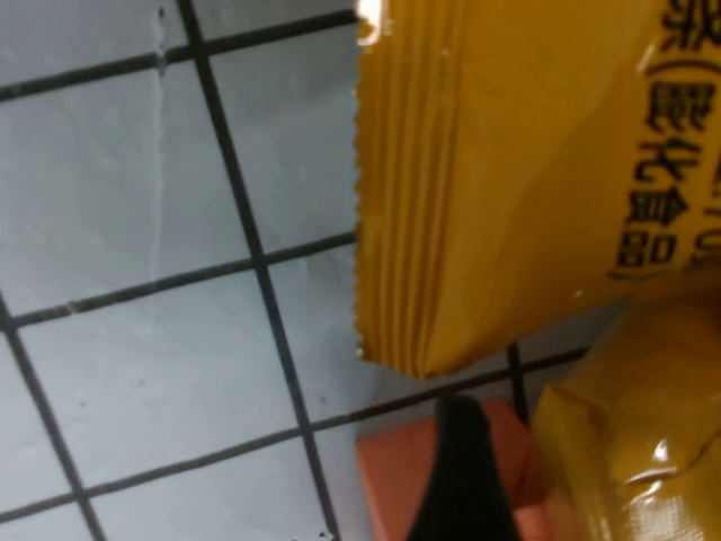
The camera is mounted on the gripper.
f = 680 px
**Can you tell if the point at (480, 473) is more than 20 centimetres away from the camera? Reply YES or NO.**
NO

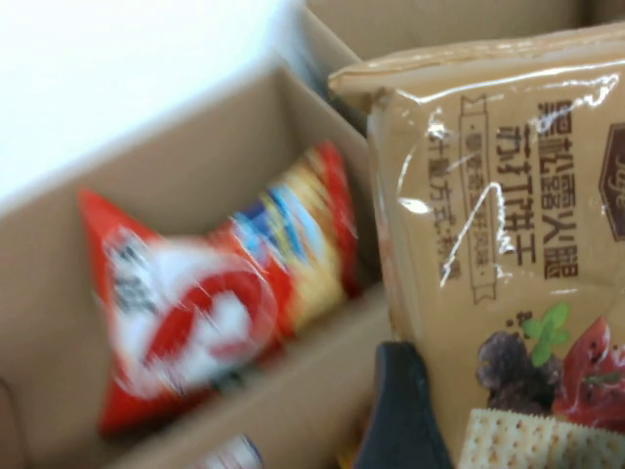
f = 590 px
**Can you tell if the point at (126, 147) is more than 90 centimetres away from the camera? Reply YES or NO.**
NO

